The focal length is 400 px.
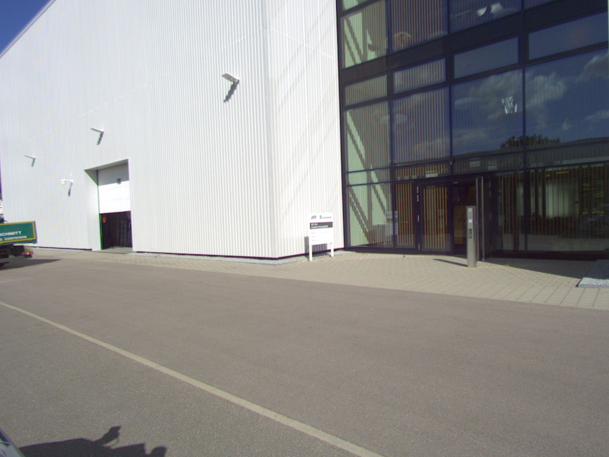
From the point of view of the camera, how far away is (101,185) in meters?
21.9

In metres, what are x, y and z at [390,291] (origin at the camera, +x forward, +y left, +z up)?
(7.56, -1.62, -1.16)

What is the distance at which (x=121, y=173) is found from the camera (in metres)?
20.5

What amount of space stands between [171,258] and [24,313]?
28.6 feet

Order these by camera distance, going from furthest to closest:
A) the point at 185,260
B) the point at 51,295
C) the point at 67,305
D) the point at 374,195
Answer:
the point at 374,195
the point at 185,260
the point at 51,295
the point at 67,305

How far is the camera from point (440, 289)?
7.46 metres

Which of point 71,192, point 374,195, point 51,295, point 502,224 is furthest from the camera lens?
point 71,192

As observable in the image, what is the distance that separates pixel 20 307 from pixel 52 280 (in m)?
4.13

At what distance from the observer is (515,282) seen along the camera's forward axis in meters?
7.84

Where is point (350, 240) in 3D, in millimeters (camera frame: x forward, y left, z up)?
(15705, -1807, -466)

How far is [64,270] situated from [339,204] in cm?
1029

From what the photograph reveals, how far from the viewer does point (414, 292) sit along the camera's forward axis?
7310mm

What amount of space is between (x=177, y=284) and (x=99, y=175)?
15.5 m

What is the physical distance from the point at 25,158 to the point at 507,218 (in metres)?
30.7

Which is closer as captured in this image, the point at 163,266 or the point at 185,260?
the point at 163,266

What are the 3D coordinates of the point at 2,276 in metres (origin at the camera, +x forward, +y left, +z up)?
(13.63, 10.38, -1.61)

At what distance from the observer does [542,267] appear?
9829mm

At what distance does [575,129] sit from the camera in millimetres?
10664

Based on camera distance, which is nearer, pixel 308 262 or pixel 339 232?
pixel 308 262

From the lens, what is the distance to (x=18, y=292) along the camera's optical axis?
992cm

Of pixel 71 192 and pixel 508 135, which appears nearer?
pixel 508 135

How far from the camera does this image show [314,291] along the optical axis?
798 cm

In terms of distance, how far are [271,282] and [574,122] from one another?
902 cm
